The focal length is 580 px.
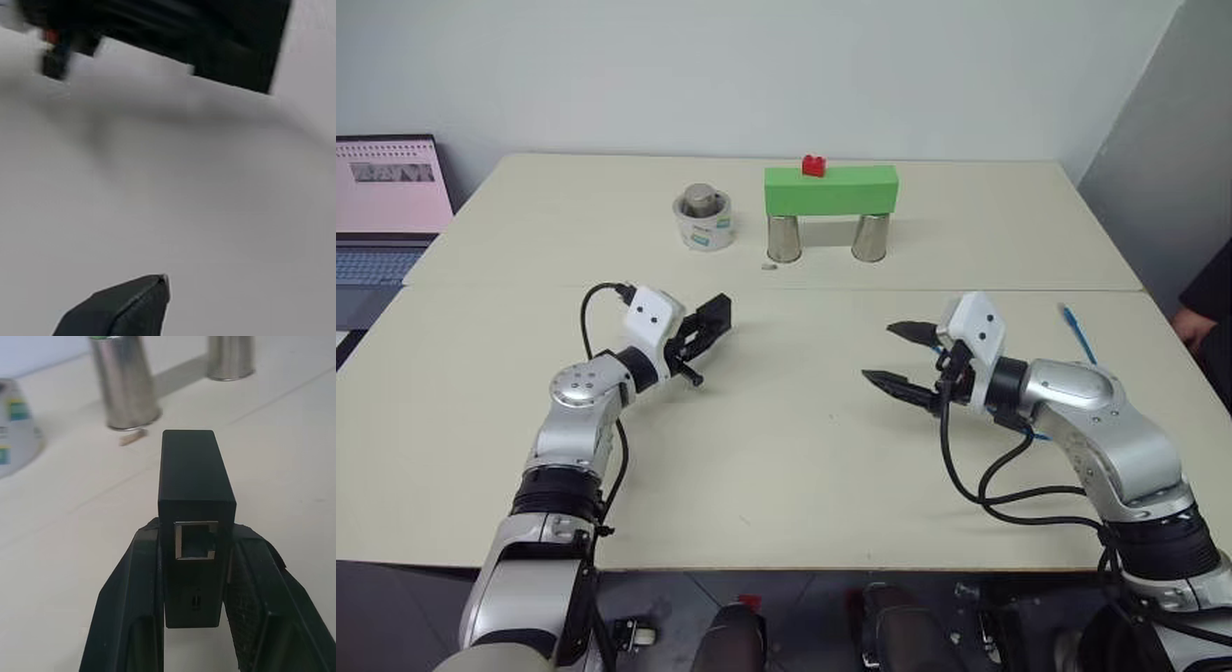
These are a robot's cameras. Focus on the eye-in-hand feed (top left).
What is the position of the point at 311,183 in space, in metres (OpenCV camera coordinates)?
(0.069, 0.007, 0.273)

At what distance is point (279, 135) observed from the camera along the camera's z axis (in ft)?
0.99

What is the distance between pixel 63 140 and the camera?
292 millimetres

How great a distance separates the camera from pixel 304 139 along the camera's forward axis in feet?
0.98

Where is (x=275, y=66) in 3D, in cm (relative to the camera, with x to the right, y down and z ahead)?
(5.3, -5.0, 28.6)

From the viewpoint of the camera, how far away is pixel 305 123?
12.25 inches

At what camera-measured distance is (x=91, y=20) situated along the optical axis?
27.2 cm

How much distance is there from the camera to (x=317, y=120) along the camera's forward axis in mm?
315

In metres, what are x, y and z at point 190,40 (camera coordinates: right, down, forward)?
(0.011, -0.057, 0.271)

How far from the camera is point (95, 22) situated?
0.891 feet

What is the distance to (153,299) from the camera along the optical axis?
0.10 meters

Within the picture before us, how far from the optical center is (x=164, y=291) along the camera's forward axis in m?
0.10
